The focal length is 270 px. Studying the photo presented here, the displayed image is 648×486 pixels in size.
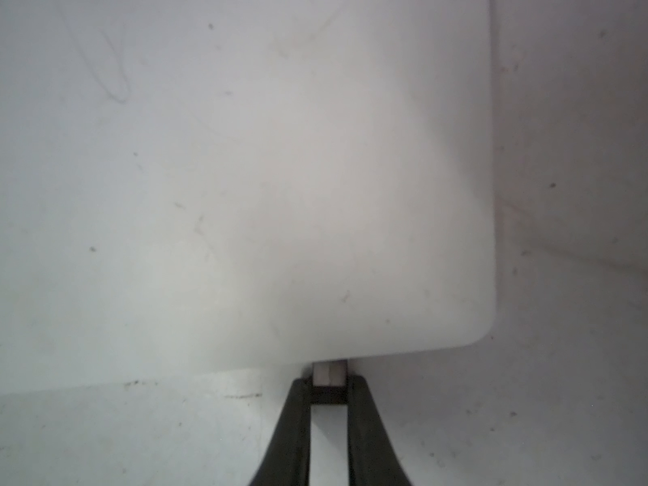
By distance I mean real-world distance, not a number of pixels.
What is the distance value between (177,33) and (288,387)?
0.344ft

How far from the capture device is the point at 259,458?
0.103m

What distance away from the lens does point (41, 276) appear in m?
0.081

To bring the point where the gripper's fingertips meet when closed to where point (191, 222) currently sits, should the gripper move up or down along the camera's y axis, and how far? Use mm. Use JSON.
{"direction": "up", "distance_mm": 54}

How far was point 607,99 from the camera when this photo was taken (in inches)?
3.17

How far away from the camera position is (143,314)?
8.5cm

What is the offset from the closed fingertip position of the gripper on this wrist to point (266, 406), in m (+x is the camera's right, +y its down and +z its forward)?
(-0.022, 0.006, 0.003)

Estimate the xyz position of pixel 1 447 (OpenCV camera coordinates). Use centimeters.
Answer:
(-11.7, 6.9, 10.1)

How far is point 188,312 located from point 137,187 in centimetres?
3.7

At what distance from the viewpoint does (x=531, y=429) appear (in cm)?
10.0

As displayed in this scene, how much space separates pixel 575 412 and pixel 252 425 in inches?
4.60

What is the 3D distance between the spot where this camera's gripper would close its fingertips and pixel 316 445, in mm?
22

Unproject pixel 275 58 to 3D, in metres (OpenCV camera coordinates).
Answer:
(-0.013, -0.045, 0.070)

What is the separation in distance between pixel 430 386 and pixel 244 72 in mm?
110

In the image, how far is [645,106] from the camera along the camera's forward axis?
8.1 cm

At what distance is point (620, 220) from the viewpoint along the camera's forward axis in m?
0.087

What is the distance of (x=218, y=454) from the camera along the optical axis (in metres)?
0.102

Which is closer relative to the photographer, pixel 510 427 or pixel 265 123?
pixel 265 123

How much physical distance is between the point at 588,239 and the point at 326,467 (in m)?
0.117

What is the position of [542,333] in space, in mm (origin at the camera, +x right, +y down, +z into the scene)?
(75, 29, 94)

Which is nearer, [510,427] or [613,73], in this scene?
[613,73]

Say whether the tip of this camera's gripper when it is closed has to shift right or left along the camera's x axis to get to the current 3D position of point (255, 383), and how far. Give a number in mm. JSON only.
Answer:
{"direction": "left", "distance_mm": 25}

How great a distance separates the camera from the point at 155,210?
7.7 centimetres

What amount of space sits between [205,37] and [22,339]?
101mm

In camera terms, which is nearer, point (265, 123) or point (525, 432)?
point (265, 123)
